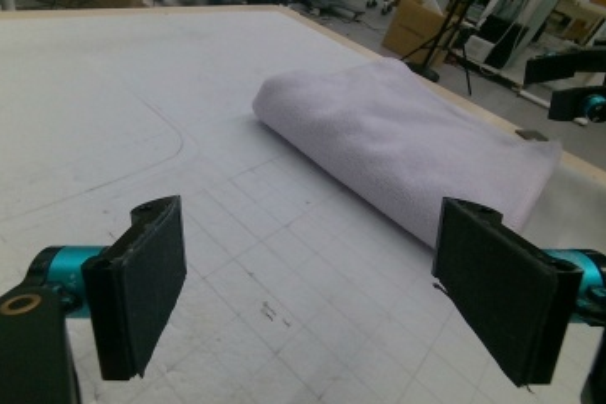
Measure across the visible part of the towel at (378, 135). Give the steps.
Physical size ≈ 18.8 cm
Endpoints: (268, 79), (529, 212)
Size in pixels = √((529 − 268)² + (212 − 79)²) = 293 px
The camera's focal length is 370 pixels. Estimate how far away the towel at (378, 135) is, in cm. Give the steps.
Depth = focal length × physical size / size in pixels = 370 × 18.8 / 293 = 23.7 cm
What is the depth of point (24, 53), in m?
0.278
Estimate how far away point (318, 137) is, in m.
0.241
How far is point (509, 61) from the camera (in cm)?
288.1
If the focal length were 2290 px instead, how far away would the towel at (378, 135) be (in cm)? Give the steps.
Depth = focal length × physical size / size in pixels = 2290 × 18.8 / 293 = 146.9 cm
